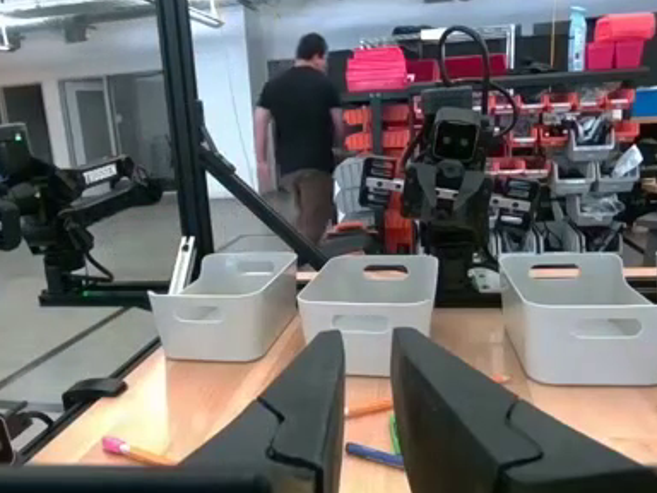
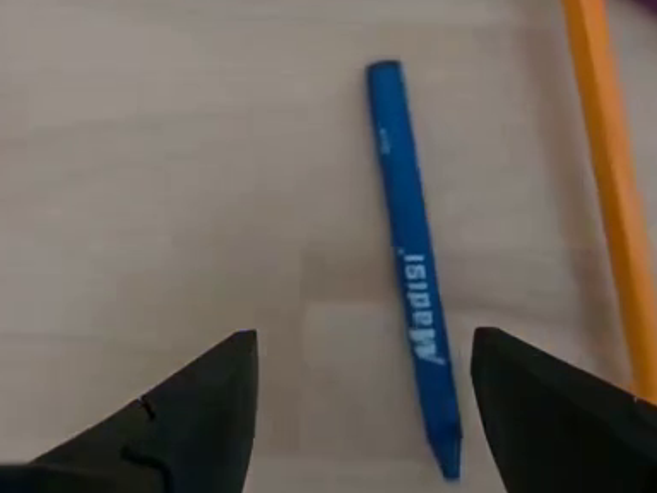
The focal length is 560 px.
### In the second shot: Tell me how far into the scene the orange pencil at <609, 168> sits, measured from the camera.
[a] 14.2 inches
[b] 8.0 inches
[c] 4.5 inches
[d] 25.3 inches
c

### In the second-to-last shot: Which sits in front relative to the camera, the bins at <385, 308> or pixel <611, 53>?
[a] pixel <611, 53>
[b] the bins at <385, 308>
b

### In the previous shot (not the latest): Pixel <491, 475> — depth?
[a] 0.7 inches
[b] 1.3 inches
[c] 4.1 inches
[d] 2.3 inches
d

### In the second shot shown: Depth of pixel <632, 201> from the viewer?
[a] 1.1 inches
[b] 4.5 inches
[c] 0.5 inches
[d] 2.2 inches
b

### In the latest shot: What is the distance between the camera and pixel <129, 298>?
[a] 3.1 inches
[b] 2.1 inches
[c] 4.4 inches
c

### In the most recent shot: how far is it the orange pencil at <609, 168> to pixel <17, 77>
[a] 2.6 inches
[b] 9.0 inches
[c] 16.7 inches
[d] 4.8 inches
d

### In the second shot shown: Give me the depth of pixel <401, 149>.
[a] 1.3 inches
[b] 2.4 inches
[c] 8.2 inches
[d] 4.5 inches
d

